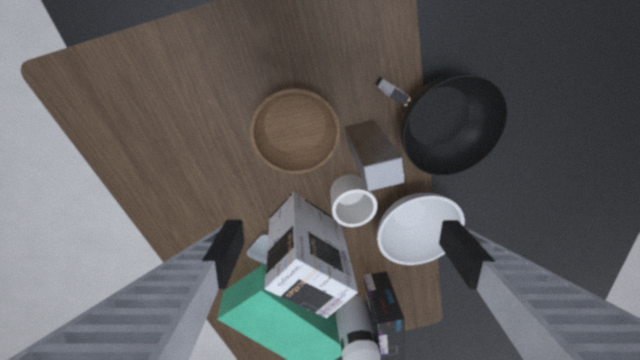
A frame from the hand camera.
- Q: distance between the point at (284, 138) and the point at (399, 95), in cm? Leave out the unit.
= 14.7
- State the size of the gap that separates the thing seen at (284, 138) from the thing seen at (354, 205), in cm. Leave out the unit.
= 4.3
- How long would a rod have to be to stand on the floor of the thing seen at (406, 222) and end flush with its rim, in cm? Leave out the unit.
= 4.5
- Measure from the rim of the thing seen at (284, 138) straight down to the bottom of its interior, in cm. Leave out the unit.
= 2.8
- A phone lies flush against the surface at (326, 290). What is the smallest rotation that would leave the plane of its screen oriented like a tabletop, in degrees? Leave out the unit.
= 0
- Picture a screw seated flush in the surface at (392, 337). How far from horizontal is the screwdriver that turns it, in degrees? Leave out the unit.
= 90
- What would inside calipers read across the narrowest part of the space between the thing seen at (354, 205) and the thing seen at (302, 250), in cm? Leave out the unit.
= 1.9
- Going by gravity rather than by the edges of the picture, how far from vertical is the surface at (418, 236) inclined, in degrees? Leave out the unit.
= 45
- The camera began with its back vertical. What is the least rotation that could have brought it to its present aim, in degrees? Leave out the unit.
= 59
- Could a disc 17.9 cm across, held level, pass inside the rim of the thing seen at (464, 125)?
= no
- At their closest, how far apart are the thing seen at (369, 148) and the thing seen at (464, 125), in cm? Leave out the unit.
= 2.1
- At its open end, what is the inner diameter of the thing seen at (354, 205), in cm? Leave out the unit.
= 5.0
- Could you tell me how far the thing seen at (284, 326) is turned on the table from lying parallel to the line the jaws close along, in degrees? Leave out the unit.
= 51
